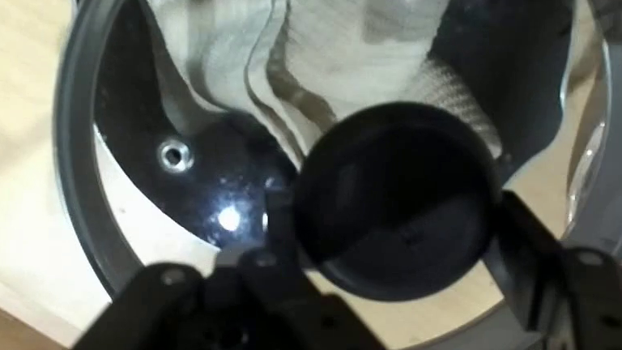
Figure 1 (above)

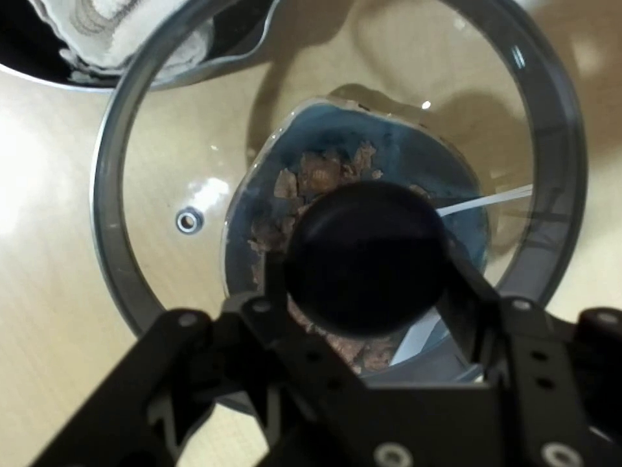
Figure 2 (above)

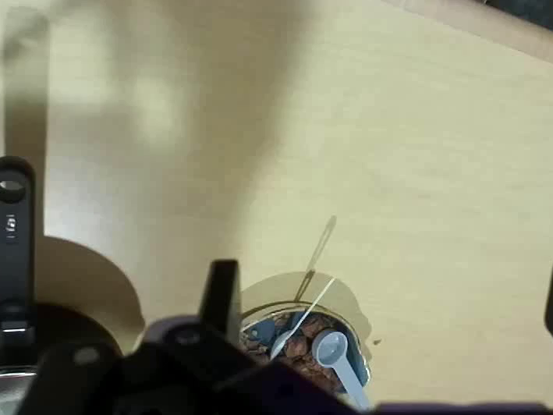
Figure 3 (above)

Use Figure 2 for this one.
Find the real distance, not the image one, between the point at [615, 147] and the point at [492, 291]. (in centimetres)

Taking depth into account, the point at [615, 147] and the point at [492, 291] are 30.2 cm apart.

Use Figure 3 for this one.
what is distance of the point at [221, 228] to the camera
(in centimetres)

The distance from the camera to the point at [221, 228] is 56.0 cm.

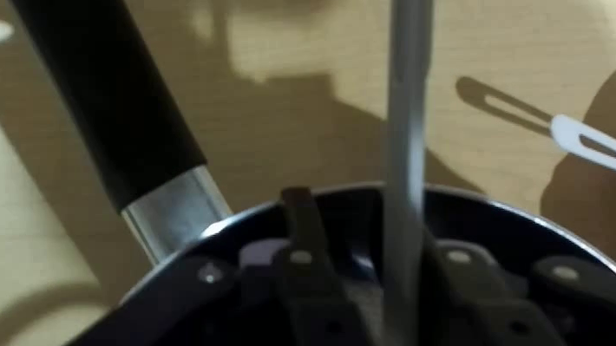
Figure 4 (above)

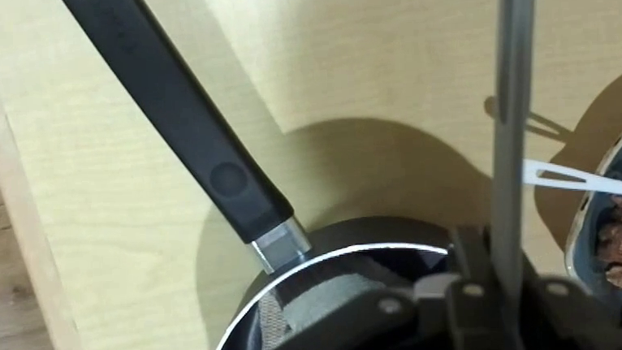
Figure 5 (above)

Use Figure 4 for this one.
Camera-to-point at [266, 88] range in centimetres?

The distance between the camera and the point at [266, 88] comes out to 28.0 cm.

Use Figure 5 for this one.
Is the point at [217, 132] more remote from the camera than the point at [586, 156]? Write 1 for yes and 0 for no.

0

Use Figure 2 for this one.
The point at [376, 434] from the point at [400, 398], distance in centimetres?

The distance from the point at [376, 434] to the point at [400, 398] is 2.0 cm.

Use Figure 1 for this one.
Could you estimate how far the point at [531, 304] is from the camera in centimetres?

Along the camera's viewing axis, the point at [531, 304] is 13.9 cm out.

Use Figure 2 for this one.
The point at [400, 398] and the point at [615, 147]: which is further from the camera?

Of the point at [400, 398] and the point at [615, 147], the more distant from the viewpoint is the point at [615, 147].

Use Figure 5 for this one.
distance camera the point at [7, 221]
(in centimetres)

The picture puts the point at [7, 221] at a depth of 120.6 cm.

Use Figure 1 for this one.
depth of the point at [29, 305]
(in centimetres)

The point at [29, 305] is at a depth of 39.0 cm.

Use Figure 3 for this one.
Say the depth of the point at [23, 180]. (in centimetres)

The depth of the point at [23, 180] is 38.1 cm.

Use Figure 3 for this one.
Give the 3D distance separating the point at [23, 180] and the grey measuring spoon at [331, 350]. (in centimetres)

The 3D distance between the point at [23, 180] and the grey measuring spoon at [331, 350] comes to 39.2 cm.

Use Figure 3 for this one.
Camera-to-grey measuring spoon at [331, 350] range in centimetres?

The distance from the camera to the grey measuring spoon at [331, 350] is 64.4 cm.

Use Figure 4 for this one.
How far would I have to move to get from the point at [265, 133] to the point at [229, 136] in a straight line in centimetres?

As the crow flies, the point at [265, 133] to the point at [229, 136] is 1.6 cm.

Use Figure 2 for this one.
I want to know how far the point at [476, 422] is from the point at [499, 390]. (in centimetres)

The point at [476, 422] and the point at [499, 390] are 1.3 cm apart.

